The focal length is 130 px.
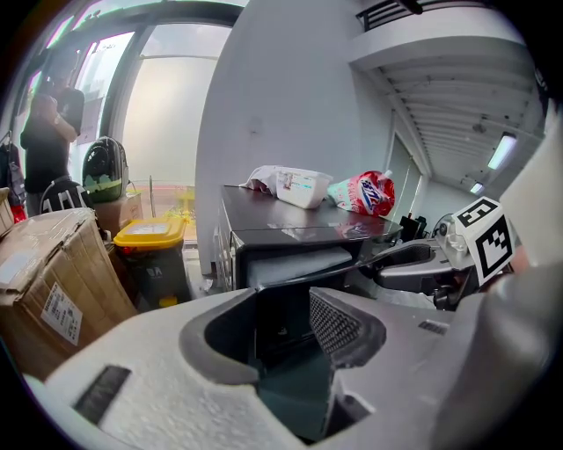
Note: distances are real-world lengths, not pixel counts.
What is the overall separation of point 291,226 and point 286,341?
0.515 feet

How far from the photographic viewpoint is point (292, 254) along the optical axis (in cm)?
15.9

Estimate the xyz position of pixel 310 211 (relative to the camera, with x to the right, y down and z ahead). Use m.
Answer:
(0.072, -0.031, 0.325)

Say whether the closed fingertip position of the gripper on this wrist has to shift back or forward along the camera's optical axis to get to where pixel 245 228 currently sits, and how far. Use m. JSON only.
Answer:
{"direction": "forward", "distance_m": 0.056}

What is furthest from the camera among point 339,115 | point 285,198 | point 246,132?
point 339,115

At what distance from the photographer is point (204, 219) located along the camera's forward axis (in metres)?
0.893

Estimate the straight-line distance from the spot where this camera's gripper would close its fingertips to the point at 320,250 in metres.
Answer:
0.084

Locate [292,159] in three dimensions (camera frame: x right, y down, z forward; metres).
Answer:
(0.093, -0.530, 1.027)

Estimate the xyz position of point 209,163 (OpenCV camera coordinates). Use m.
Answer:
(-0.474, -0.398, 0.776)

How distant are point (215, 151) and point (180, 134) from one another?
46.0cm

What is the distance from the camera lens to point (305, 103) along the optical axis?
86.8cm

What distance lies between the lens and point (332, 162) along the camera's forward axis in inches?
47.28

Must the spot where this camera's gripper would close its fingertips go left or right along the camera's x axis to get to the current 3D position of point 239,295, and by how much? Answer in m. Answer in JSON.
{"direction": "left", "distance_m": 0.041}

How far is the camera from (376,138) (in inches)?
53.78

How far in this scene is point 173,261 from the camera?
0.583 metres

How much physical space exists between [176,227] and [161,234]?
0.382 feet

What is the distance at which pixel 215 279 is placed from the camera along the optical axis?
1029 millimetres

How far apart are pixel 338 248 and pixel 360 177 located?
40.8 cm

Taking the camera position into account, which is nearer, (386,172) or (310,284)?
(310,284)

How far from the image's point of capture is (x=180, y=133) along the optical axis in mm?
798

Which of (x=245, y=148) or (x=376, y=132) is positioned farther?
(x=376, y=132)

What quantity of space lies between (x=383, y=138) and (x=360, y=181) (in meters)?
1.871

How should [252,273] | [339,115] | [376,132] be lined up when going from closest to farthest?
[252,273]
[339,115]
[376,132]

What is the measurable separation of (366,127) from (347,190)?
150.3 cm

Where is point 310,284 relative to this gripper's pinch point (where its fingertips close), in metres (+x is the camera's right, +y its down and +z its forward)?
(0.019, 0.004, 0.008)

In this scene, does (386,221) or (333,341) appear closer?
(333,341)

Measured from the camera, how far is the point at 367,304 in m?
0.066
